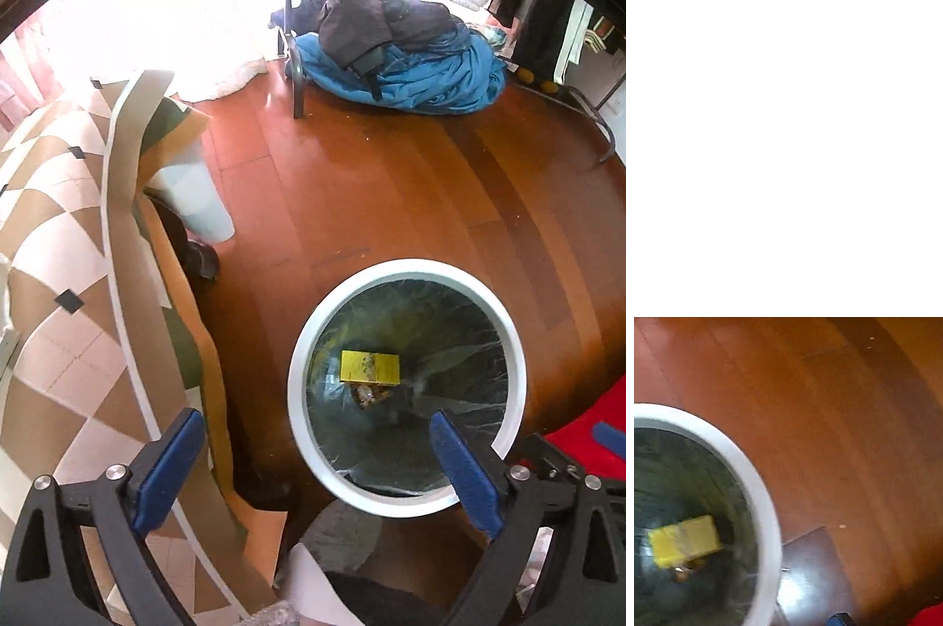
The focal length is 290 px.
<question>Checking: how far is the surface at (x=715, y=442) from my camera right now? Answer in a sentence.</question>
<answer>It's 20.9 centimeters away.</answer>
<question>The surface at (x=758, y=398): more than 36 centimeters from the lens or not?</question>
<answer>yes</answer>
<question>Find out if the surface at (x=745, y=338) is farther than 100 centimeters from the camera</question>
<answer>no</answer>
